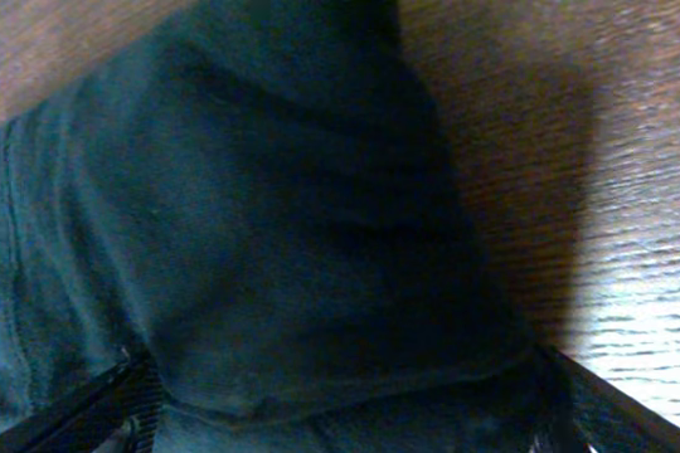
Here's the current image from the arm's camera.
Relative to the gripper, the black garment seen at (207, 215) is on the left.
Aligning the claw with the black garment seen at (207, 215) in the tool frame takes 2.7 cm left and 3.4 cm up.
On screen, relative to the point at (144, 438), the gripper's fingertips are higher.
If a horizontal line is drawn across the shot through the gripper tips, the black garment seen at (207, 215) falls above it.
